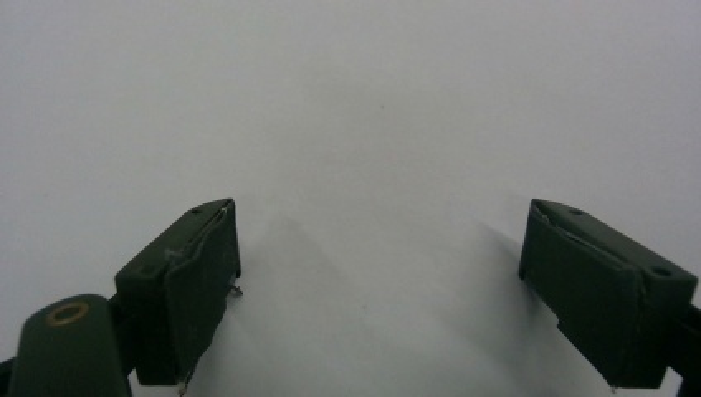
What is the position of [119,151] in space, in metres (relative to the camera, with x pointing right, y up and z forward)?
(-0.080, 0.016, 0.124)

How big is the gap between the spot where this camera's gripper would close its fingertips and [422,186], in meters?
0.020

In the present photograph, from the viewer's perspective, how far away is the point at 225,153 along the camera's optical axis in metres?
0.125

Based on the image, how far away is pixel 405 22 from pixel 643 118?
104 mm

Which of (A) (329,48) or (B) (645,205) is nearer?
(B) (645,205)

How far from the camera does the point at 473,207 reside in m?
0.117

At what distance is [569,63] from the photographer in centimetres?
15.2

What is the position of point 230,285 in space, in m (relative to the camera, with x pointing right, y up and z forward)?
(-0.034, -0.025, 0.101)

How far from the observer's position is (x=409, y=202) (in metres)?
0.118

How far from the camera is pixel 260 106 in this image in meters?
0.135

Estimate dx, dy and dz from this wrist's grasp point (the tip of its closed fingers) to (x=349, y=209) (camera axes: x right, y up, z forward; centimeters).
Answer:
(-0.9, 0.3, 0.4)

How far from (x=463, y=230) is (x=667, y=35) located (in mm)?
147

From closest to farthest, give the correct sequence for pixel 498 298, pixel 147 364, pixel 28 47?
pixel 147 364, pixel 498 298, pixel 28 47

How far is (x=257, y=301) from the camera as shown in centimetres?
10.1

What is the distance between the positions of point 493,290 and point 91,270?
0.118 metres

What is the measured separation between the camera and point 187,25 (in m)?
0.158

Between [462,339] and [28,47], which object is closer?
[462,339]

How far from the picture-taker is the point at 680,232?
11.5 cm

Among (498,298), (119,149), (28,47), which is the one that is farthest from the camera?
(28,47)

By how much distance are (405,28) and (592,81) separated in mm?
81

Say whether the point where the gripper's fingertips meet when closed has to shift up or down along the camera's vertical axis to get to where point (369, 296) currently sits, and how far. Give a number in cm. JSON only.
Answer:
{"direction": "down", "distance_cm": 2.2}

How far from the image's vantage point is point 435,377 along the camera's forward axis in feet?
0.307

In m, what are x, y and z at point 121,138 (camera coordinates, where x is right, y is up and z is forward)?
(-0.081, 0.021, 0.127)

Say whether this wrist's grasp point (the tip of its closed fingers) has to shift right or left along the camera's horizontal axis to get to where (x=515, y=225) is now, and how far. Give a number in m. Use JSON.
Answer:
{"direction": "right", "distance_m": 0.044}

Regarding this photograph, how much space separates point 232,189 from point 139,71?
0.071 metres

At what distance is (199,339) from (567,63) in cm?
17.0

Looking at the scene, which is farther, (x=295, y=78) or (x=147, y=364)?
(x=295, y=78)
